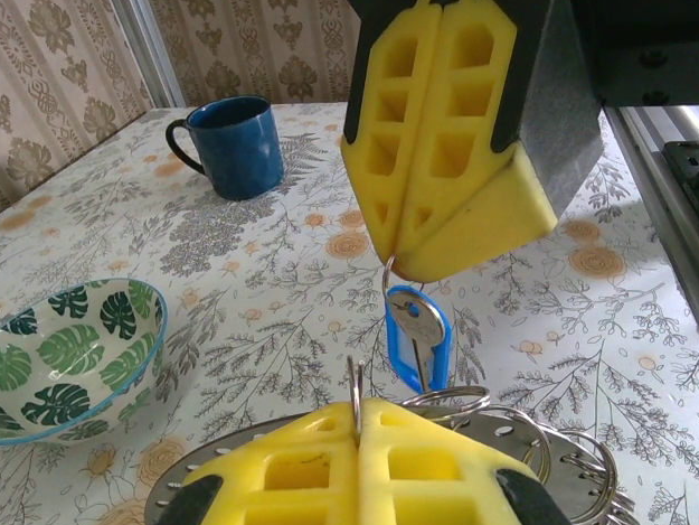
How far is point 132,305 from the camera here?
0.305 m

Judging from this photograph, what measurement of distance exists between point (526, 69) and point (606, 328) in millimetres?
258

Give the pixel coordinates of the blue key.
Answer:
[415, 330]

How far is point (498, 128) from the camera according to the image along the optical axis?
0.089 metres

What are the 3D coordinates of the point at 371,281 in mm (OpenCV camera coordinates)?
(18, 15, 353)

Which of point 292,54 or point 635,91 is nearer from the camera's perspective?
point 635,91

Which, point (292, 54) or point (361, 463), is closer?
point (361, 463)

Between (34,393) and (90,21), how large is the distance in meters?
0.609

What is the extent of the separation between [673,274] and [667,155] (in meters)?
0.182

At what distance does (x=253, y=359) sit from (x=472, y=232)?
0.785 ft

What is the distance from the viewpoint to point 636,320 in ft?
0.951

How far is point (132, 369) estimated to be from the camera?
0.298m

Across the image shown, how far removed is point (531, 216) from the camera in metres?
0.100

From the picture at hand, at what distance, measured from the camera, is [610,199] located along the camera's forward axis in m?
0.397

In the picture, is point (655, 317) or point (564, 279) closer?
point (655, 317)

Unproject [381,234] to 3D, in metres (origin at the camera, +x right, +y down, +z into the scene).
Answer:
(0.008, -0.007, 0.109)

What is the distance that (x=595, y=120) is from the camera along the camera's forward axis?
0.114 meters

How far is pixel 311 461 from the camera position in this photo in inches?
2.84
